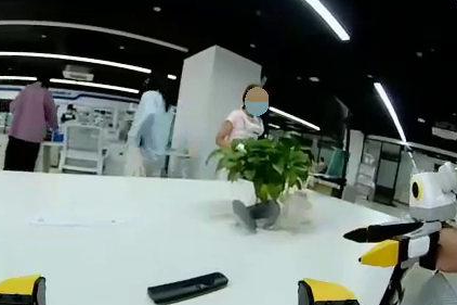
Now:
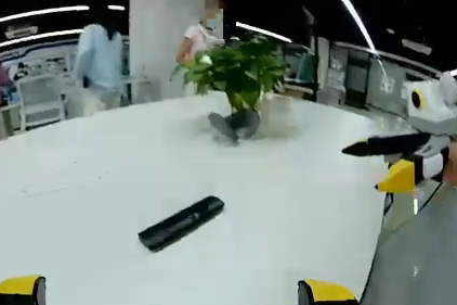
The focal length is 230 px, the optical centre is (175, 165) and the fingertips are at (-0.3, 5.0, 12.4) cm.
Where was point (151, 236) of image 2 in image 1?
[159, 292]
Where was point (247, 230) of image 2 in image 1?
out of view
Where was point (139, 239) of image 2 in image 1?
[147, 292]
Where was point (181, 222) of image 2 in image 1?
[187, 287]
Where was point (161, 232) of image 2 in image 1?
[169, 291]
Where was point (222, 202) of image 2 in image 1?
[227, 279]
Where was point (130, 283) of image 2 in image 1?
out of view
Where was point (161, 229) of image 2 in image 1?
[169, 289]
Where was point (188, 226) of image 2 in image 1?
[194, 292]
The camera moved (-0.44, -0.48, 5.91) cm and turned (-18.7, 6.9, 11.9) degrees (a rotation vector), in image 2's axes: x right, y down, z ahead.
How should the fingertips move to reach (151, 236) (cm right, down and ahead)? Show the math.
Match in image 1: (159, 292)
Lens distortion: too large to triangulate
Depth ≈ 30.6 cm
Right of the camera ≈ -3.4 cm
Down from the camera ≈ 9.8 cm
From the fingertips = (right, down, depth) − fingertips = (-3.4, 9.8, 30.6) − (-0.3, 5.0, 12.4) = (-3.1, 4.8, 18.2) cm
Is that point where the fingertips would close? no
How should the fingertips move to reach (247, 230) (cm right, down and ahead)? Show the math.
Match in image 1: out of view, so can't triangulate
Depth ≈ 32.8 cm
Right of the camera ≈ 11.0 cm
Down from the camera ≈ 10.0 cm
From the fingertips = (right, down, depth) − fingertips = (11.0, 10.0, 32.8) − (-0.3, 5.0, 12.4) = (11.3, 5.0, 20.4) cm
Is that point where the fingertips would close? no
